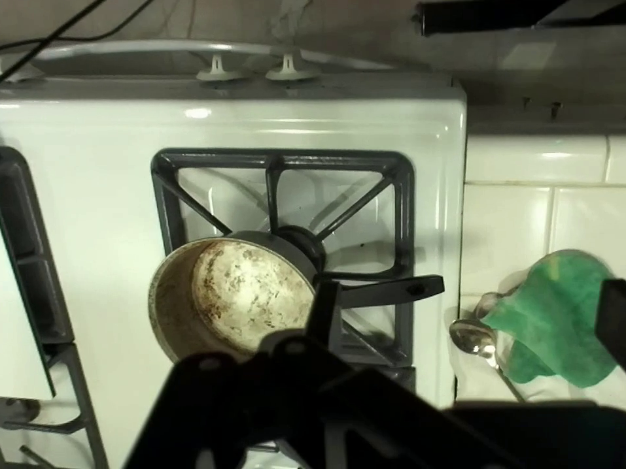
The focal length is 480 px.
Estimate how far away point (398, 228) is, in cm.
49.2
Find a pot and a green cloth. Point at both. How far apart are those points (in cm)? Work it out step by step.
Pot: at (241, 286), depth ≈ 50.7 cm
Green cloth: at (559, 319), depth ≈ 46.3 cm
Offset in the image plane ≈ 32.1 cm
Depth offset = 50.7 - 46.3 = 4.4 cm
Total distance = √(offset in the image plane² + depth offset²) = √(32.1² + 4.4²) = 32.4 cm
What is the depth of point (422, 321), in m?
0.510
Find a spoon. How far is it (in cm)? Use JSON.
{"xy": [473, 337], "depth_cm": 49.0}
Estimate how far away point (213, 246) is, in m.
0.491
